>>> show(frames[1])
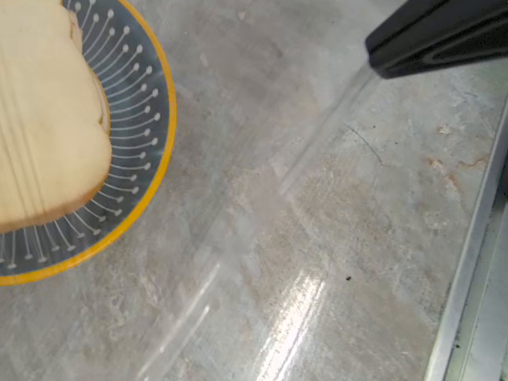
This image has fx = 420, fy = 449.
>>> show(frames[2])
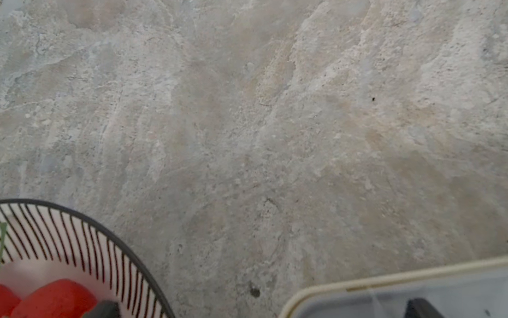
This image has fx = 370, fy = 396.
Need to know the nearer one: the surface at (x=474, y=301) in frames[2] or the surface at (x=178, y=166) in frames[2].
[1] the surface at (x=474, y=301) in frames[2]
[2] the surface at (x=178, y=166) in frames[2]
[1]
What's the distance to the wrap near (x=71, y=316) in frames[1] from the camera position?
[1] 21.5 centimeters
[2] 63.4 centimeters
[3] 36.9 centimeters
[1]
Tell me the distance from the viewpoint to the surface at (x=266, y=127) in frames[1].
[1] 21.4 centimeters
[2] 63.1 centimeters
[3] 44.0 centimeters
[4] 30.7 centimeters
[4]
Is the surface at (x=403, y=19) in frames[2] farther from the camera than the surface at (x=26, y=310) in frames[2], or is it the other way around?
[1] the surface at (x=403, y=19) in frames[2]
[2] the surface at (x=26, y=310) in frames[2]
[1]
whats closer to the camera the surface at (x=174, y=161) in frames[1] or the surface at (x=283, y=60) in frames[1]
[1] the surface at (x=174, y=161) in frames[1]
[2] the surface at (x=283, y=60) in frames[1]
[1]
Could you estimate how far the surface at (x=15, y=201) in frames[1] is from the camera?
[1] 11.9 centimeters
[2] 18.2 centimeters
[2]
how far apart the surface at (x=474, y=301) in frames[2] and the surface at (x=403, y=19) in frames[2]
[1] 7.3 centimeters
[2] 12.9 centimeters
[2]
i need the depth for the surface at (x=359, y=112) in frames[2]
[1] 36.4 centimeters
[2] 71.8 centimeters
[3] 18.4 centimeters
[3]
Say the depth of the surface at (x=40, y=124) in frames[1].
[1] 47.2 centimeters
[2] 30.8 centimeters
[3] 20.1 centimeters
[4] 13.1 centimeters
[3]
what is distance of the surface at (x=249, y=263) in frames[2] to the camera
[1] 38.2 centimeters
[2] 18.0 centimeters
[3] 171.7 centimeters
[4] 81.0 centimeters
[2]
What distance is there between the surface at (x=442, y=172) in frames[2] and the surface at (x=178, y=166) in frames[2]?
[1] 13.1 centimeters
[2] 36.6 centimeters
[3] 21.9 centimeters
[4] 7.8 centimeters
[1]
